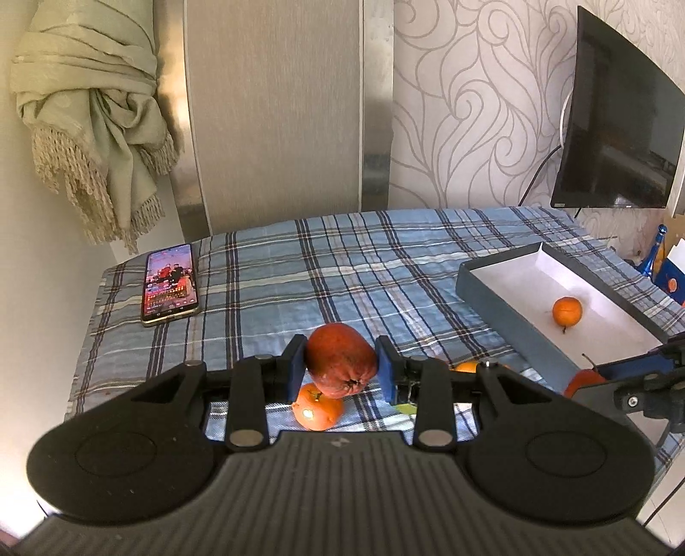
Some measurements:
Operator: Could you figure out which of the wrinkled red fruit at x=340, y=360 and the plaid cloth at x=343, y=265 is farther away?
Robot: plaid cloth
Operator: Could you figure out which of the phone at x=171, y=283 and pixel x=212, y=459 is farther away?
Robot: phone at x=171, y=283
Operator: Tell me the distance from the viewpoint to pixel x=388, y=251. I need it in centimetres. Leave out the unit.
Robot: 45.1
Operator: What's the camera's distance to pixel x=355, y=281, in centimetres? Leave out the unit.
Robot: 39.4
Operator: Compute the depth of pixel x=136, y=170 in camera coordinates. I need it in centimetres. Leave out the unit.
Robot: 38.3
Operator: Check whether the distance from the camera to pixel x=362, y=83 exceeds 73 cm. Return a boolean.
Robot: False
